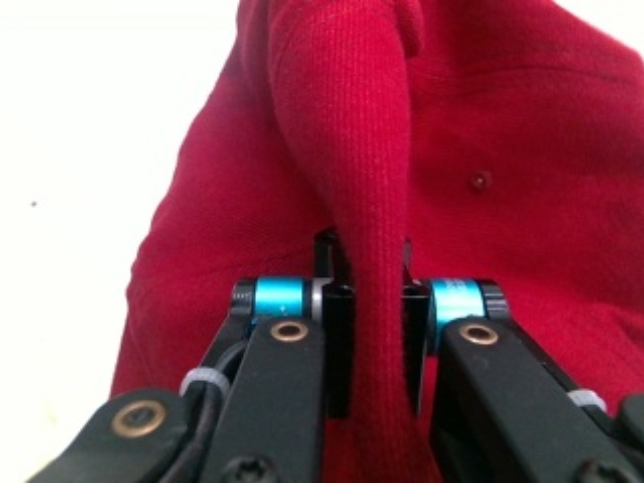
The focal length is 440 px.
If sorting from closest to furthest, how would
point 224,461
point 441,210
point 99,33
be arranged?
point 224,461 < point 441,210 < point 99,33

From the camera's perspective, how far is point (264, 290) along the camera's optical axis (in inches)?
3.48

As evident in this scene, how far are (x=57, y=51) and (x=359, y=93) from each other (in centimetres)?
23.5

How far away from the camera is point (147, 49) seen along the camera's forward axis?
0.809 ft

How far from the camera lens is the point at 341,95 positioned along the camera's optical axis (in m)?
0.094

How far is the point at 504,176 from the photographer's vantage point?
0.161 meters

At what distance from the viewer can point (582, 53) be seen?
14.9 cm

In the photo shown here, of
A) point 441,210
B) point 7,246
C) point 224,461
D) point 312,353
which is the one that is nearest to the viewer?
point 224,461

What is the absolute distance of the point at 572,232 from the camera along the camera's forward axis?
0.147m

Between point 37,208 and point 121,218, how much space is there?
0.041 meters

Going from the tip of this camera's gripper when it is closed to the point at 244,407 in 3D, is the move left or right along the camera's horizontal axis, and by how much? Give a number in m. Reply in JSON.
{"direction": "left", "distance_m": 0.018}

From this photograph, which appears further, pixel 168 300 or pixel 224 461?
pixel 168 300

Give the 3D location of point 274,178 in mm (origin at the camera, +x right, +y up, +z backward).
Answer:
(-16, 22, -150)

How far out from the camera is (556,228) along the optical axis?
0.150 metres

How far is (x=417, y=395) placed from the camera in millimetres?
87

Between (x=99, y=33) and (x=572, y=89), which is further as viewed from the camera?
(x=99, y=33)

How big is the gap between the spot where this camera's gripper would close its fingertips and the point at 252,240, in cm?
4.2

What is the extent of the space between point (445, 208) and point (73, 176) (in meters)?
0.171

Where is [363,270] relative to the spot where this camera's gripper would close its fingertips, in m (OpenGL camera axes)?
(0.000, 0.002, 0.026)

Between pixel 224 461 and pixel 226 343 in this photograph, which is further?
pixel 226 343

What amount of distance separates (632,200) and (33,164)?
253mm

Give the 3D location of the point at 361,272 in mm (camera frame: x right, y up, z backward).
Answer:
(8, -6, -88)

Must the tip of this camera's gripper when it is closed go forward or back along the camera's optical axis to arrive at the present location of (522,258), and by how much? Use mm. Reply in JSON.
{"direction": "forward", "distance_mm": 37}

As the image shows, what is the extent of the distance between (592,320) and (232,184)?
0.122 metres

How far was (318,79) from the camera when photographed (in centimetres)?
9.6

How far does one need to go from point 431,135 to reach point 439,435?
0.393 ft

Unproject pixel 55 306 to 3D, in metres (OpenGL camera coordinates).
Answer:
(-0.109, -0.027, -0.176)
